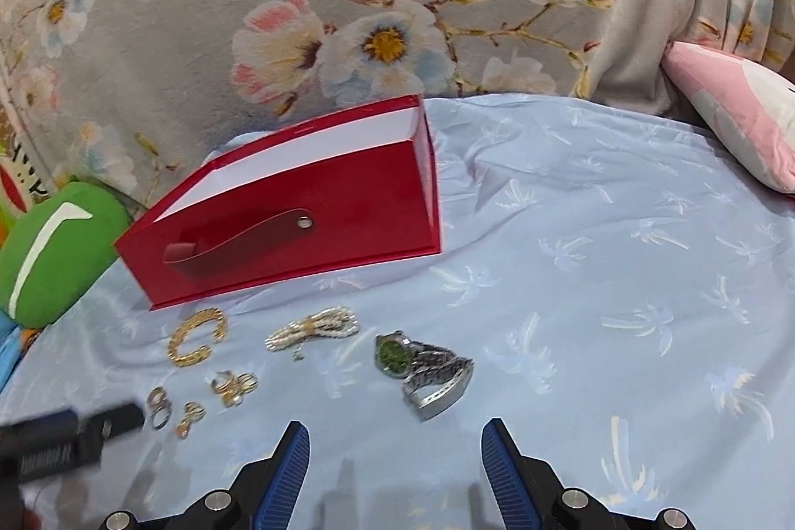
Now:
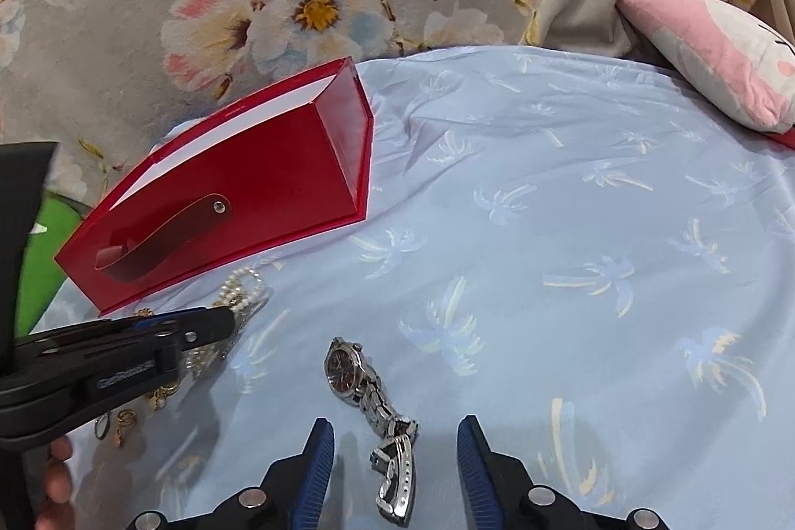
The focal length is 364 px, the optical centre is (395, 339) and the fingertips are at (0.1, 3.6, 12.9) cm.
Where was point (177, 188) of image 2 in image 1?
[258, 197]
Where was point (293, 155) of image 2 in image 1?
[382, 185]
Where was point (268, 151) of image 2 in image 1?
[359, 177]
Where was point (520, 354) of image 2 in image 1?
[585, 379]
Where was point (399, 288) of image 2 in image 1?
[479, 318]
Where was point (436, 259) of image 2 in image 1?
[510, 296]
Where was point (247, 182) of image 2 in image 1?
[333, 203]
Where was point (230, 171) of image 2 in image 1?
[318, 189]
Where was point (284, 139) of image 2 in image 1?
[377, 169]
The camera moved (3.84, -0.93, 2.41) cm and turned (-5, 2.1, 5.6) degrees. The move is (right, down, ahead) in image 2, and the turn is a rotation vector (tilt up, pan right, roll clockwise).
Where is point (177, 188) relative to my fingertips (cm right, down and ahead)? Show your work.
Match in image 1: (258, 197)
Lens distortion: too large to triangulate
Depth by eye: about 21.4 cm
Right of the camera: about -16.0 cm
Down from the camera: about -11.1 cm
Offset = (right, down, depth) - fingertips = (-16.0, -11.1, 21.4) - (0.1, 3.6, 12.9) = (-16.1, -14.7, 8.5) cm
Between the fingers? no
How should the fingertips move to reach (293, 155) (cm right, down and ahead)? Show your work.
Match in image 1: (382, 185)
Lens distortion: too large to triangulate
Depth by eye: about 20.8 cm
Right of the camera: about -6.6 cm
Down from the camera: about -11.9 cm
Offset = (right, down, depth) - fingertips = (-6.6, -11.9, 20.8) - (0.1, 3.6, 12.9) = (-6.7, -15.5, 7.9) cm
Between the fingers? no
